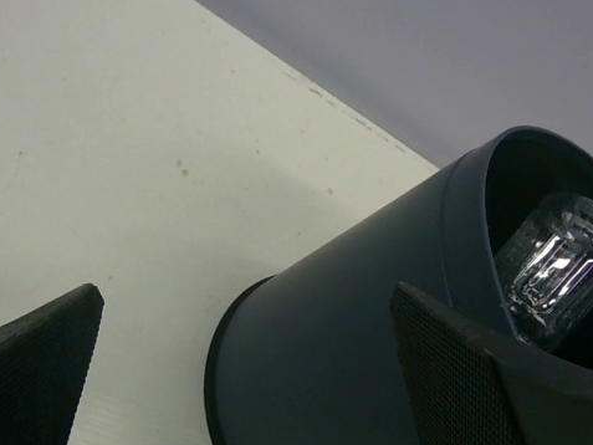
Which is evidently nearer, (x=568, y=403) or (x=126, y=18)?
(x=568, y=403)

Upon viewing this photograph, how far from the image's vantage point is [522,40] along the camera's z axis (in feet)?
1.967

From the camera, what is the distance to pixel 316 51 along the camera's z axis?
650 mm

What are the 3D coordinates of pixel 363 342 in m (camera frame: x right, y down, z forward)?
(0.034, 0.061, 0.248)

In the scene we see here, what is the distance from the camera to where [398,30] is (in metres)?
0.613

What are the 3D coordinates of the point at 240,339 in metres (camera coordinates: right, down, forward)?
(-0.042, 0.088, 0.358)

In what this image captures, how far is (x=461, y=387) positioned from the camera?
0.317 feet

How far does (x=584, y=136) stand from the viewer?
687 mm

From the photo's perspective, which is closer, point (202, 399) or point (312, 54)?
point (202, 399)

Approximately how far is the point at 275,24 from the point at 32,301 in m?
0.459

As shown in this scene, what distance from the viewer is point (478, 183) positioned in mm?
223

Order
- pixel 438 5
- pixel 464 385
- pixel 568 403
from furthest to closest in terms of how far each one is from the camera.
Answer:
pixel 438 5 → pixel 464 385 → pixel 568 403

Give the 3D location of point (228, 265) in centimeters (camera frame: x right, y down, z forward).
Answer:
(-6.3, 3.9, 44.0)

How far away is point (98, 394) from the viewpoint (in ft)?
1.079

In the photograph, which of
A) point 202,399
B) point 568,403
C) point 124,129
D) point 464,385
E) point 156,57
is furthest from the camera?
point 156,57

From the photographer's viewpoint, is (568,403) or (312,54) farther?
(312,54)

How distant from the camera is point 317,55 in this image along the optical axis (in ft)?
2.142

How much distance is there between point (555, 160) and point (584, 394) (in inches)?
11.26

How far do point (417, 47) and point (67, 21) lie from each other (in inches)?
16.10

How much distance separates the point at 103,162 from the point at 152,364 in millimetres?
180

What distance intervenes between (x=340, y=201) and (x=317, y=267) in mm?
264

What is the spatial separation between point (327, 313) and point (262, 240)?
0.209 metres

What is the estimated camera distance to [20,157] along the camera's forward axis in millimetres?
374
